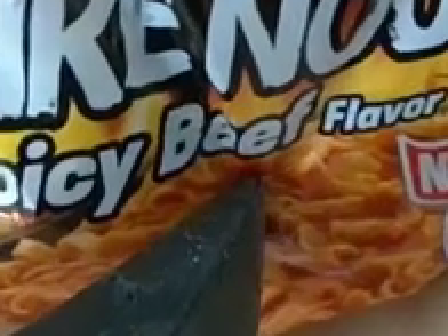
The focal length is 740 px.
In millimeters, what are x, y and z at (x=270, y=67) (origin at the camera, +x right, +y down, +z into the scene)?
(6, -13, 92)

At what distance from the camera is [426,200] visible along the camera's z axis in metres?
0.109

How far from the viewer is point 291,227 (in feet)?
0.356

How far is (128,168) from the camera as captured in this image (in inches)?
3.78

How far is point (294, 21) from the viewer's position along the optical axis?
8.9 cm

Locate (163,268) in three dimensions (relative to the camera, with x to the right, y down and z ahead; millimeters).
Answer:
(-6, 10, 79)

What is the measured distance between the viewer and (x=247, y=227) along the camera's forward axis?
0.302 ft

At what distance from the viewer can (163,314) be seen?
7.0 centimetres

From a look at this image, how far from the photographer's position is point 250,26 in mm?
88

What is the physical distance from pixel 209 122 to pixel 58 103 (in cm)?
1.8

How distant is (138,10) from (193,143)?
0.064 feet

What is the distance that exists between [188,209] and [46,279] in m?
0.021

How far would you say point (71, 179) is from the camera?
9.5cm

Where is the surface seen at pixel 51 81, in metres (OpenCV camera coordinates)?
(-0.019, -0.010, 0.087)

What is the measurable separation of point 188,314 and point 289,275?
0.151ft

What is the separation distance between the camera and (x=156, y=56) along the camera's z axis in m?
0.088
